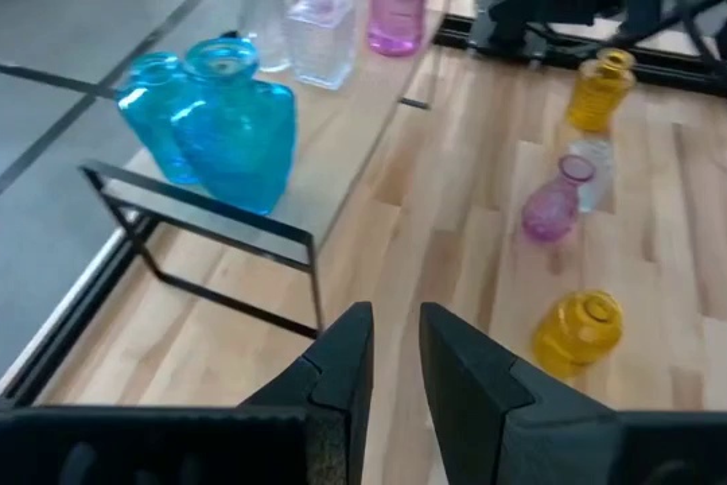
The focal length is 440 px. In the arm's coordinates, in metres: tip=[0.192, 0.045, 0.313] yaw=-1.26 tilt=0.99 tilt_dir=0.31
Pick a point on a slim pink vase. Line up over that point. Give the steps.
Slim pink vase: pixel (396, 20)
Going straight down, the gripper lands: below the picture
Gap right in the picture ≈ 0.025 m
Gap up in the picture ≈ 0.415 m
Picture right, in the arm's axes = (cos(yaw), sin(yaw)) = (cos(-1.26), sin(-1.26)) = (0.306, -0.952)
Picture up, in the arm's axes = (-sin(yaw), cos(yaw)) = (0.952, 0.306)
Move = gap right · picture right + gap up · picture up = 0.025 · (0.306, -0.952) + 0.415 · (0.952, 0.306) = (0.403, 0.103) m
Target = tip + move = (0.192, 0.045) + (0.403, 0.103) = (0.595, 0.148) m
Distance to move = √(0.403² + 0.103²) = 0.416 m
Lined up before the move (within 0.02 m)? 0.416 ≥ 0.02, so no
